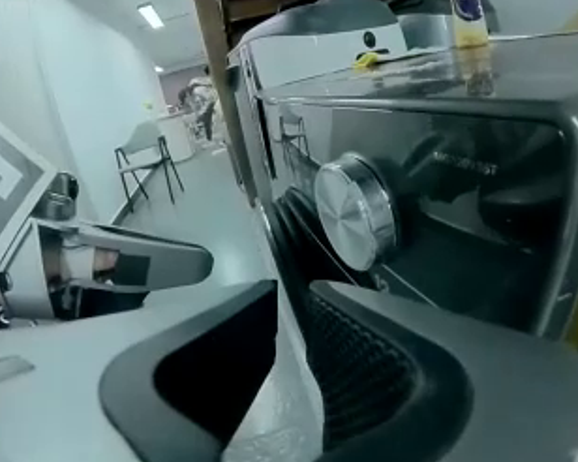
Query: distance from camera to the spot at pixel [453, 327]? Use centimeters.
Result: about 7.4 centimeters
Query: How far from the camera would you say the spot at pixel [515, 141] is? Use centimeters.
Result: about 6.6 centimeters
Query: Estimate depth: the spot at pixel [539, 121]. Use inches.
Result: about 2.2 inches
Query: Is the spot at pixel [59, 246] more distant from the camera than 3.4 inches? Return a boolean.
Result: true
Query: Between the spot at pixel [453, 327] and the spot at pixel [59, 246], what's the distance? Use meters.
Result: about 0.187 meters
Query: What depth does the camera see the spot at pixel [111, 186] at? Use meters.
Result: about 2.475 meters
